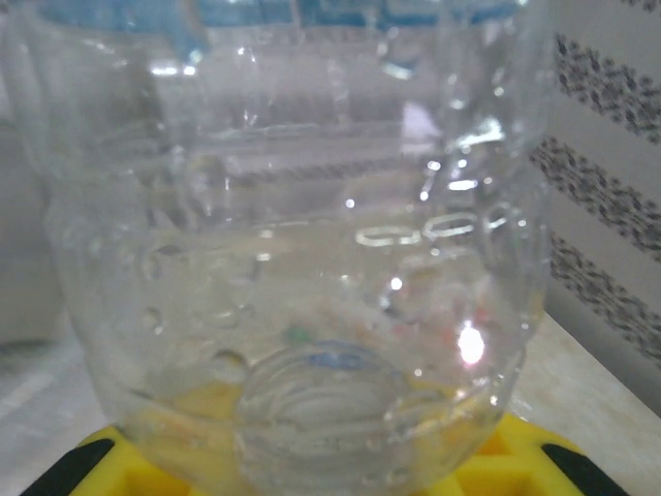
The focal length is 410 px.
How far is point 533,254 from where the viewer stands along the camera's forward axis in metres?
0.75

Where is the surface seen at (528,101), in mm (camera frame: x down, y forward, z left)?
(-263, 710, -361)

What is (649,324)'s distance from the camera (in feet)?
2.11

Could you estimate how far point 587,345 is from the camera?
0.73 meters

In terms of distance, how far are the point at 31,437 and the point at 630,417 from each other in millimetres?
781

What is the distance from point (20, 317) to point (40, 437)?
12.0 cm

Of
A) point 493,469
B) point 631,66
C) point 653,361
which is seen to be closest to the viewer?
point 493,469

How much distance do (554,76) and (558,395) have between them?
1.675ft

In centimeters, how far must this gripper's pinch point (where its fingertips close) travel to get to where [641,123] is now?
71.7

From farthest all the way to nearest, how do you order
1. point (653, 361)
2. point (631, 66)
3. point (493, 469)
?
point (653, 361), point (631, 66), point (493, 469)

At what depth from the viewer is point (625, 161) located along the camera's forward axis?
0.62 m

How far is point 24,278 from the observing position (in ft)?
1.23

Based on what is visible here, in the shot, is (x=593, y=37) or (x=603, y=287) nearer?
(x=593, y=37)

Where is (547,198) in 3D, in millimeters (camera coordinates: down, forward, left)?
(-95, 727, -404)

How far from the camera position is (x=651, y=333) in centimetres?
64.2

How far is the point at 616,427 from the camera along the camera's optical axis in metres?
0.58

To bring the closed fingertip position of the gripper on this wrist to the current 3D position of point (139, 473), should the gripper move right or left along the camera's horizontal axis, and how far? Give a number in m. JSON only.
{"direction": "left", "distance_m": 0.027}

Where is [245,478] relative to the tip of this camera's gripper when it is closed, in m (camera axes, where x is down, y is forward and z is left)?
(-0.001, -0.034, 0.012)

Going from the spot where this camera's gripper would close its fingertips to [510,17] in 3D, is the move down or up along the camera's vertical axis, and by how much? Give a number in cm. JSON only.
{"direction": "up", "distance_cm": 42.6}

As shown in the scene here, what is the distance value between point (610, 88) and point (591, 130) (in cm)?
6.5

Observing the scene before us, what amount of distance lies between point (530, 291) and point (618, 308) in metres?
0.14

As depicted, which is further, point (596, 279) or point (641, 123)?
point (596, 279)

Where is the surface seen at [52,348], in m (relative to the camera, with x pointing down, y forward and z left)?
(0.110, 0.453, 0.306)

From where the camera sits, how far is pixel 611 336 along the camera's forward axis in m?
0.69

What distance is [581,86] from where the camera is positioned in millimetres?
640

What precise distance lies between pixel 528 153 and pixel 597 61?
0.17m

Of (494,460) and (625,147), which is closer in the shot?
(494,460)
